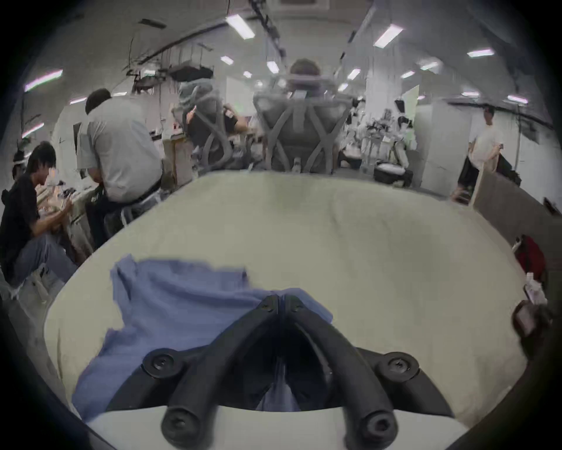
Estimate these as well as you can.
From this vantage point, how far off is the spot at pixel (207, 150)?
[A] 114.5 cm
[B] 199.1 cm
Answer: A
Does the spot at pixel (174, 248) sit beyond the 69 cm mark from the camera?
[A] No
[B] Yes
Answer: A
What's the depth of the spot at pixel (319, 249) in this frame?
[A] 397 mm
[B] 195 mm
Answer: A
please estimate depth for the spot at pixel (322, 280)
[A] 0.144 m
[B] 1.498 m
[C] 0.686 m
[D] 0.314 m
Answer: D
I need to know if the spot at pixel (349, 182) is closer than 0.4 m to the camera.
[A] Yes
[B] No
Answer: B
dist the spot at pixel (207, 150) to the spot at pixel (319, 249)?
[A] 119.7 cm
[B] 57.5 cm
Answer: A
